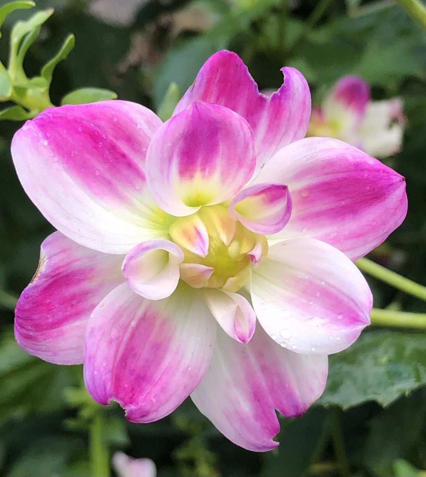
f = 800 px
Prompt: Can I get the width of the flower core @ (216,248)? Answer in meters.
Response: 0.02 meters.

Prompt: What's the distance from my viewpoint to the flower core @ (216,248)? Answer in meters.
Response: 0.19 meters.

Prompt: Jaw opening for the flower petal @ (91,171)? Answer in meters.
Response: 0.03 meters.

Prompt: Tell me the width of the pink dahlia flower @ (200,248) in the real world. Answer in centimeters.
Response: 9 centimeters.

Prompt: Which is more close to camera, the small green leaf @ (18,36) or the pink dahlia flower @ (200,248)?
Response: The pink dahlia flower.

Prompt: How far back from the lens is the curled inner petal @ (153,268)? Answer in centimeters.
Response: 19 centimeters.

